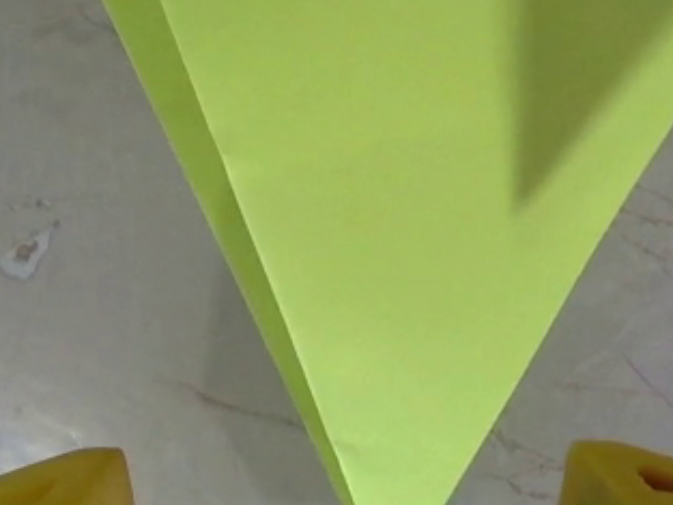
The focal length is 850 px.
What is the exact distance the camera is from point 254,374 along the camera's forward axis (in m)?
0.134

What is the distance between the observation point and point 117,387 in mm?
135

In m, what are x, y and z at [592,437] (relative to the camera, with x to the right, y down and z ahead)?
(0.040, 0.028, 0.134)

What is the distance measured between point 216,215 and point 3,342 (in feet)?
0.132

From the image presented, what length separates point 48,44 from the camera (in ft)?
0.425

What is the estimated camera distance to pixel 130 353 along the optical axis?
0.135m

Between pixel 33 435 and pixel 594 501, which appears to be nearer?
pixel 594 501

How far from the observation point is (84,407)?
13.6 centimetres

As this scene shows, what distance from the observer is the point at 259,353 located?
0.134 m

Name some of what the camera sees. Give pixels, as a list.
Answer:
- folded lime-green paper sheet (383, 151)

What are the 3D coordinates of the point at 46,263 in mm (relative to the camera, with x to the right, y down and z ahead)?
(-46, 2, 133)

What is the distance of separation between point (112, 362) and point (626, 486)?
0.271 ft

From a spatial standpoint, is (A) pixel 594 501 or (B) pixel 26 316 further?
(B) pixel 26 316

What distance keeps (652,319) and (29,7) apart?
10.8 centimetres

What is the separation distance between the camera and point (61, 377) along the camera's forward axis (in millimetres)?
135

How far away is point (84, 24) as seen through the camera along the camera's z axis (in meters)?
0.129

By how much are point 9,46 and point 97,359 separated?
51mm

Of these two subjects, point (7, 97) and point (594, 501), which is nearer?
point (594, 501)
